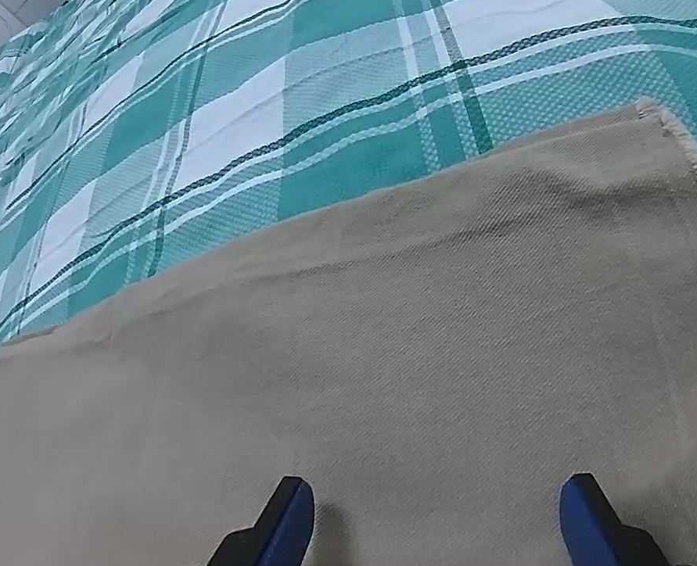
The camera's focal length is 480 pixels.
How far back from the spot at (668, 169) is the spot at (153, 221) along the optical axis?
about 130 mm
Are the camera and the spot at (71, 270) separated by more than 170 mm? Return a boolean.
true
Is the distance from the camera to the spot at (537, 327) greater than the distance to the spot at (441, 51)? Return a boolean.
false
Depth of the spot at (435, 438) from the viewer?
about 121 mm
